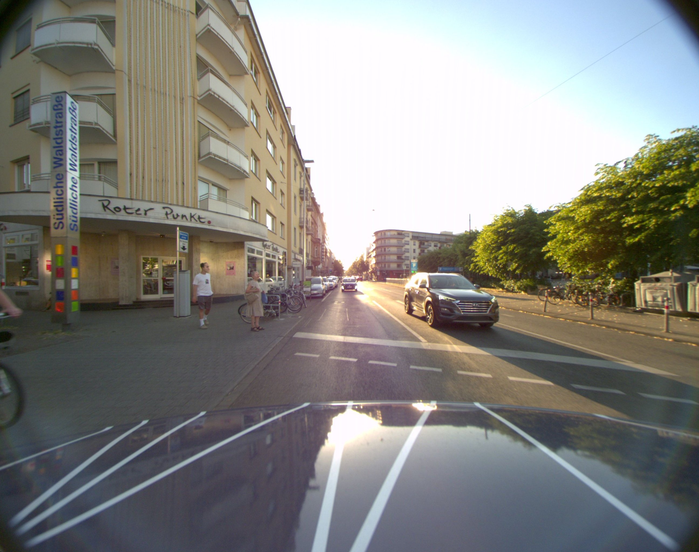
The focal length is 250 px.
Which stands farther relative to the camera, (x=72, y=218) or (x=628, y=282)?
(x=628, y=282)

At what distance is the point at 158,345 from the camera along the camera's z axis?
5.78 m

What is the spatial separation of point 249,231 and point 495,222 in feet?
75.0

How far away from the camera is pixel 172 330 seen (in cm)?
720

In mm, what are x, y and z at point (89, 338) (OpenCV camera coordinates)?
(-6612, 1523, 6210)

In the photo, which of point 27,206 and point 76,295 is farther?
point 27,206

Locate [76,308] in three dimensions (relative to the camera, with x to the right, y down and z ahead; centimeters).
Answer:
(-755, 81, 676)

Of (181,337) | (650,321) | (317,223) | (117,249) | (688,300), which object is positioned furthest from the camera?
(317,223)

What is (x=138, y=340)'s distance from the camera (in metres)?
6.11

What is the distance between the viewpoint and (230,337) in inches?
259

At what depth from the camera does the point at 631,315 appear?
1008 cm

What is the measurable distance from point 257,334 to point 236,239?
8316mm

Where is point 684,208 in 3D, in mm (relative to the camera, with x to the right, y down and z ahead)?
(12340, -2606, 9095)

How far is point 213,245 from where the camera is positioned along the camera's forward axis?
14.8 metres

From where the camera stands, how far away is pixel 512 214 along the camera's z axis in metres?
22.1

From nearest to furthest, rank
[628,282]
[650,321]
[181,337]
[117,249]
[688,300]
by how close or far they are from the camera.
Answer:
1. [181,337]
2. [688,300]
3. [650,321]
4. [117,249]
5. [628,282]

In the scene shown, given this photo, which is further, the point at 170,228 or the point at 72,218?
the point at 170,228

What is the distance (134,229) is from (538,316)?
17822 mm

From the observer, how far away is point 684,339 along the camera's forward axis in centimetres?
664

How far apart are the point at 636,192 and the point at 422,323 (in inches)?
456

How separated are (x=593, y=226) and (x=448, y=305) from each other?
13.0 meters

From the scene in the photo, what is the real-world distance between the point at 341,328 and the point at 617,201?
1421cm

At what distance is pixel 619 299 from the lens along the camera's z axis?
11.5m
